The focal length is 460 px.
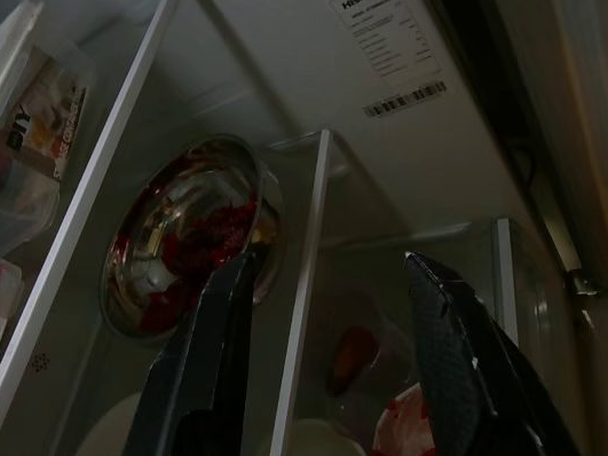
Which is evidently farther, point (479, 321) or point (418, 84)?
point (418, 84)

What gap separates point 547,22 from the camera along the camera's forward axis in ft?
1.04

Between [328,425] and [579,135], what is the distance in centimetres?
36.5

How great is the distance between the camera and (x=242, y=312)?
0.09 meters

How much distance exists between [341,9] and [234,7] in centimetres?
8.8

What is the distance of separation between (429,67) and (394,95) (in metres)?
0.04

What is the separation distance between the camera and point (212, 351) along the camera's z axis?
2.90 inches

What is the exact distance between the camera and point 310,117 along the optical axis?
45.1 centimetres

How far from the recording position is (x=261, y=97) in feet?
1.43

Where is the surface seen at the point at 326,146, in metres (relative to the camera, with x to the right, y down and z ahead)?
(0.023, -0.082, 0.455)

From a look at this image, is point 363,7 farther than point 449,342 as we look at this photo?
Yes

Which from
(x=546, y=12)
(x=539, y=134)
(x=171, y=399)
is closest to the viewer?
(x=171, y=399)

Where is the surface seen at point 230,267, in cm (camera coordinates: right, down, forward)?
(-1.5, 0.8, 9.5)

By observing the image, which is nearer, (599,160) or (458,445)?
(458,445)

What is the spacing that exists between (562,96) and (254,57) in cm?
26.8

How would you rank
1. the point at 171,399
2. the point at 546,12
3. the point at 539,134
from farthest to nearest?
1. the point at 539,134
2. the point at 546,12
3. the point at 171,399

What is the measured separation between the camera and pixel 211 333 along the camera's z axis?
7.7cm

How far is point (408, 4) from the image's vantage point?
0.34 m

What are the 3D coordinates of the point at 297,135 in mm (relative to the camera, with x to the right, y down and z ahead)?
(-8, -96, 473)

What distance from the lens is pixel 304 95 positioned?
0.43m

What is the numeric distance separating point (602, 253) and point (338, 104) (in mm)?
450

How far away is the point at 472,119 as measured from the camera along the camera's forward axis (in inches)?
16.93

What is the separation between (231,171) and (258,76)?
0.10 m
